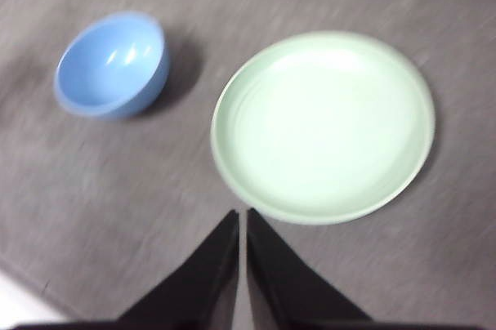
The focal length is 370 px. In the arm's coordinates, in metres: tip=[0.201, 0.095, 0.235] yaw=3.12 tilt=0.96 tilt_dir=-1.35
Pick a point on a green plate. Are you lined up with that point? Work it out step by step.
Green plate: pixel (322, 127)
Spot straight below the gripper: (324, 303)
Offset right in the image ≈ 0.017 m
Offset up in the image ≈ 0.155 m
Image right, in the arm's axes = (cos(yaw), sin(yaw)) = (cos(3.12), sin(3.12)) = (-1.000, 0.022)
Image up, in the arm's axes = (-sin(yaw), cos(yaw)) = (-0.022, -1.000)
Move = offset right × image right + offset up × image up = 0.017 × (-1.000, 0.022) + 0.155 × (-0.022, -1.000) = (-0.020, -0.155) m
Goal = tip + move = (0.201, 0.095) + (-0.020, -0.155) = (0.181, -0.060) m
Distance to move = √((-0.020)² + (-0.155)²) = 0.156 m
Lined up (within 0.02 m)? 0.156 ≥ 0.02, so no
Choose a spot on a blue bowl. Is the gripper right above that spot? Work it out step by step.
Blue bowl: pixel (113, 68)
Spot straight below the gripper: (324, 303)
Offset right in the image ≈ -0.226 m
Offset up in the image ≈ 0.271 m
Image right, in the arm's axes = (cos(yaw), sin(yaw)) = (cos(3.12), sin(3.12)) = (-1.000, 0.022)
Image up, in the arm's axes = (-sin(yaw), cos(yaw)) = (-0.022, -1.000)
Move = offset right × image right + offset up × image up = -0.226 × (-1.000, 0.022) + 0.271 × (-0.022, -1.000) = (0.220, -0.276) m
Goal = tip + move = (0.201, 0.095) + (0.220, -0.276) = (0.421, -0.181) m
Distance to move = √(0.220² + (-0.276)²) = 0.353 m
Lined up (within 0.02 m)? 0.353 ≥ 0.02, so no
